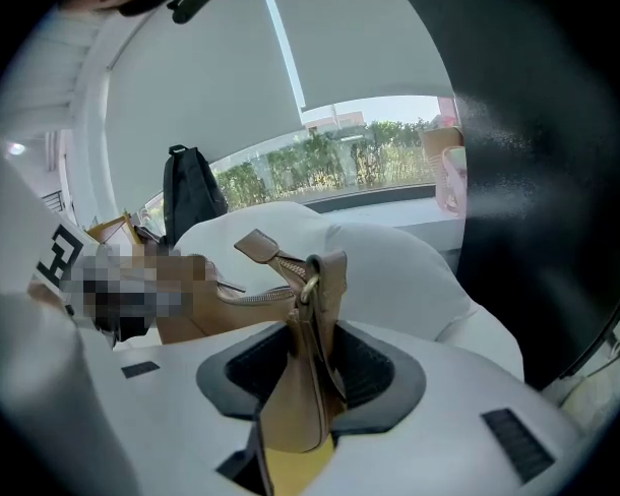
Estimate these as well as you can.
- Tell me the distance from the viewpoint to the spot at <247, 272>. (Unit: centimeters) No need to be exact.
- About 30 centimeters.
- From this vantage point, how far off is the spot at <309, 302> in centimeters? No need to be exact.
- About 9 centimeters.
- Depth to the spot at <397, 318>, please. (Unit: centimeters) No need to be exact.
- About 17 centimeters.
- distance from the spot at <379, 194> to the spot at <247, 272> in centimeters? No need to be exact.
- About 58 centimeters.
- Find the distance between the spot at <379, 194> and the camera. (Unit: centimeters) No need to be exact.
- About 59 centimeters.
